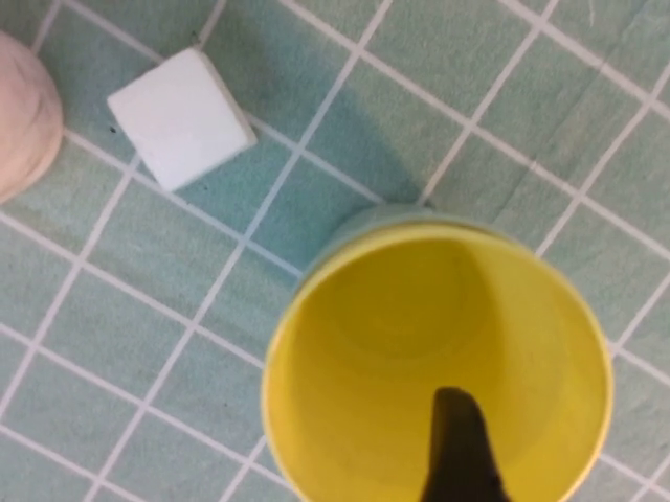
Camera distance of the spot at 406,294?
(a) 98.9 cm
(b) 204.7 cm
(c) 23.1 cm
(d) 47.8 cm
c
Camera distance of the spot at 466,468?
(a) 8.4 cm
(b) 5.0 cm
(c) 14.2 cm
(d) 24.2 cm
a
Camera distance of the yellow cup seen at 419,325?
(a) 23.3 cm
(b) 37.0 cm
a
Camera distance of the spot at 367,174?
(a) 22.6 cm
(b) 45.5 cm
a
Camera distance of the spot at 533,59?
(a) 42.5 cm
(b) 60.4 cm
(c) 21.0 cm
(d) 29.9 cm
c
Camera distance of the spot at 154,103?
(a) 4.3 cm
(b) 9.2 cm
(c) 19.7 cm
c
